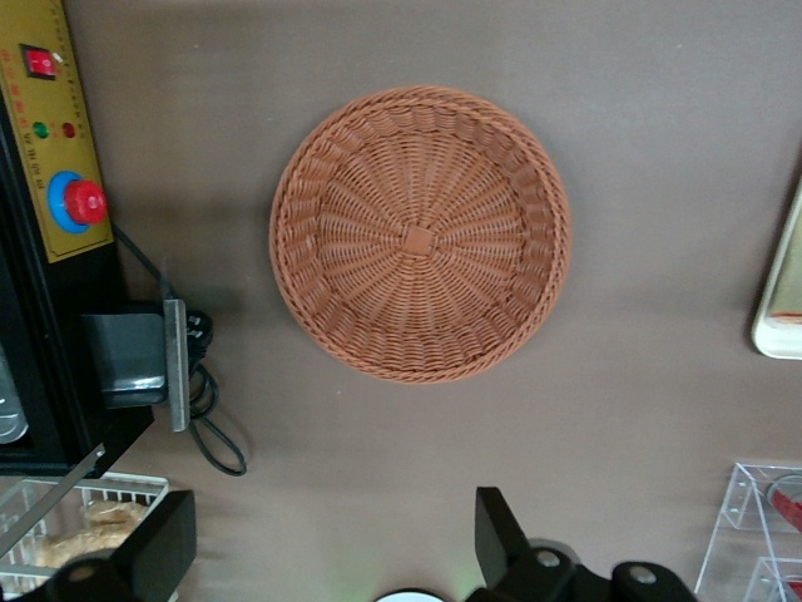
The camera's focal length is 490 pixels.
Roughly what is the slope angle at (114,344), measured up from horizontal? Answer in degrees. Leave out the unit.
23

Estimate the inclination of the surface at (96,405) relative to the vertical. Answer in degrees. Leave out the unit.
7

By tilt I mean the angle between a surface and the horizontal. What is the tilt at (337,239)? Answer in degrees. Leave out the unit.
3

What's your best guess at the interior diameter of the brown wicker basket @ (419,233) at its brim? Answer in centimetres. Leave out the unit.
27.5

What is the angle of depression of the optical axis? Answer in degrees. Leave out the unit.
71

